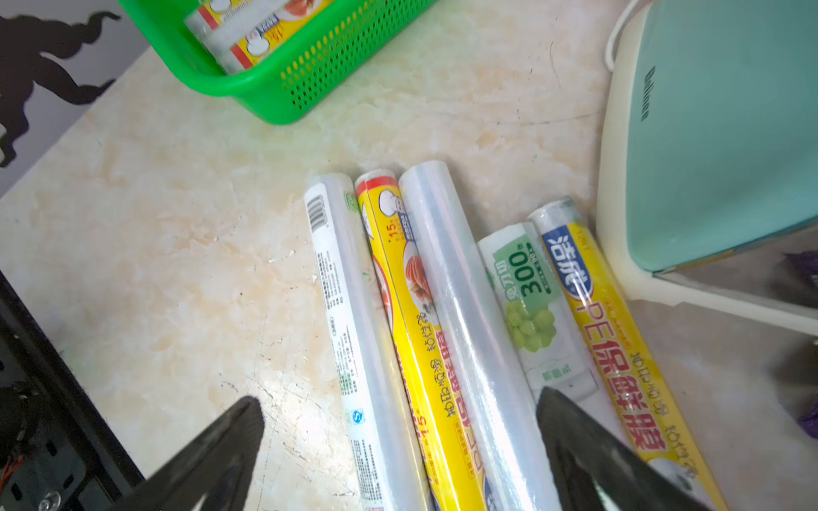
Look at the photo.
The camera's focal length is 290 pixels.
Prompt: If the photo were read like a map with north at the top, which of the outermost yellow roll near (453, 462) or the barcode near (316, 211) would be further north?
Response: The barcode.

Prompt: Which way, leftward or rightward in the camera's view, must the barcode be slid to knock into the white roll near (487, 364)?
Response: Rightward.

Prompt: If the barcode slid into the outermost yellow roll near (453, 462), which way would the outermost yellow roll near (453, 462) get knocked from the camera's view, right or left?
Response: Right.

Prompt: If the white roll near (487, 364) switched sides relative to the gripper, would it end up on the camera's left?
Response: Yes.

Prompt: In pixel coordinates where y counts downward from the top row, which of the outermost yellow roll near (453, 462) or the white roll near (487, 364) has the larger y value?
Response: The outermost yellow roll.

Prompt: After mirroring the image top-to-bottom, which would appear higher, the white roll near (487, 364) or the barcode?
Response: The white roll.

